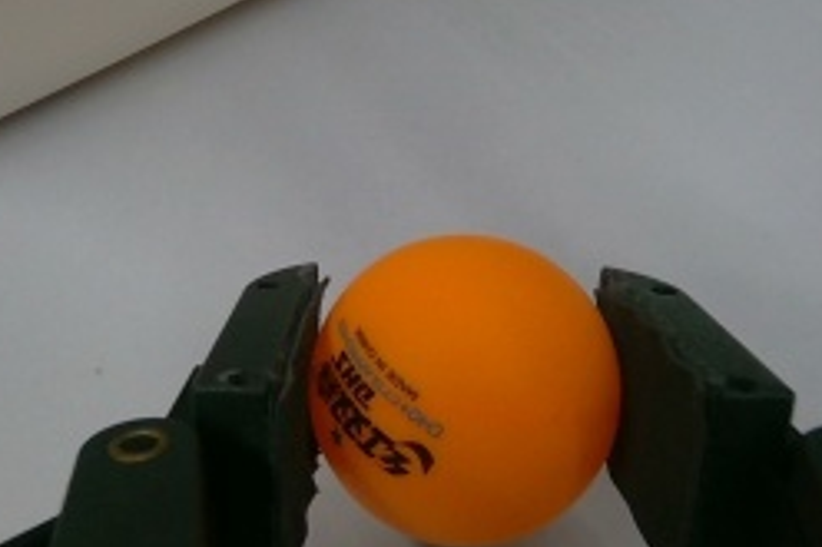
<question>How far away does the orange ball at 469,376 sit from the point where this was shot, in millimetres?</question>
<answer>69 mm</answer>
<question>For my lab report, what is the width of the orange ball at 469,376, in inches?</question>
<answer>1.3 in</answer>
